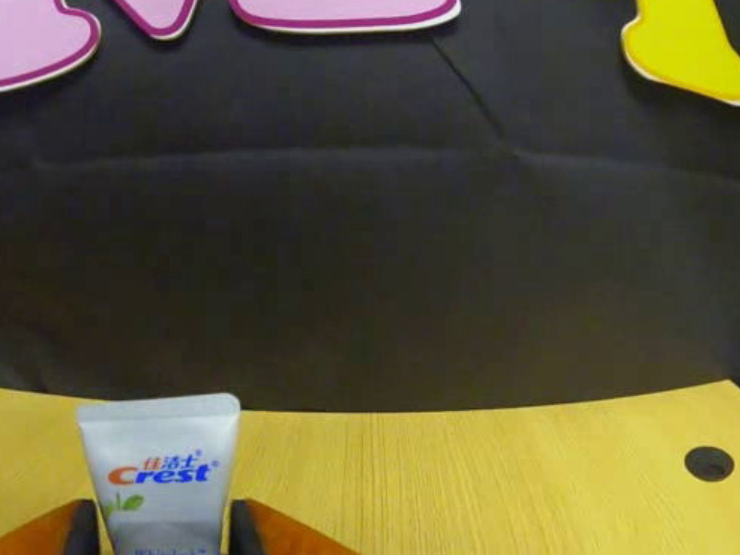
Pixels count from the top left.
> I'd like the distance from the camera to the white toothpaste tube. (Unit: cm) Number only.
10.8
